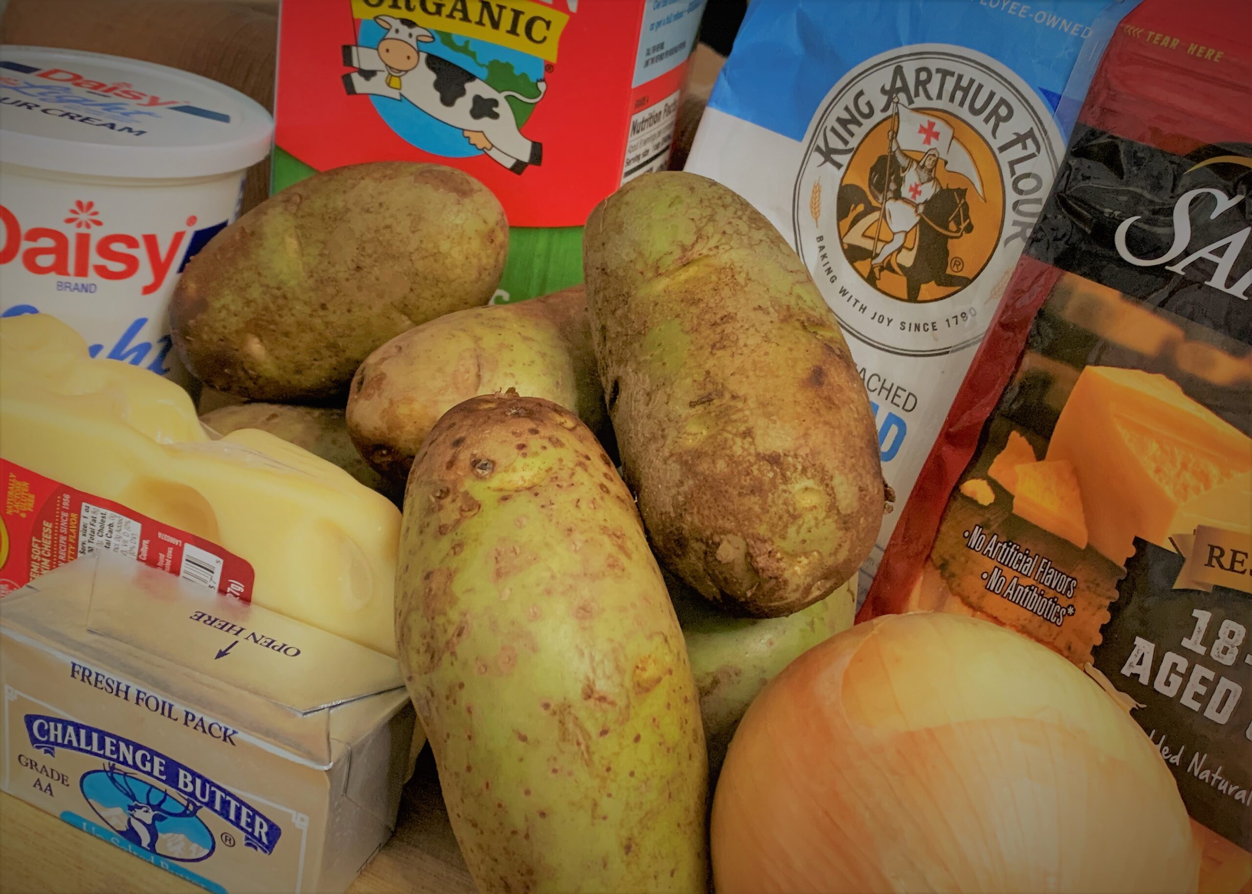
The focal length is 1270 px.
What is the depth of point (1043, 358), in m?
0.370
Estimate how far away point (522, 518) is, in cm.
29.3
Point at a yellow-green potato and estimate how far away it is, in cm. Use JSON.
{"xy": [546, 661], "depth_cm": 28.1}
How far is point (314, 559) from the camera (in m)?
0.327
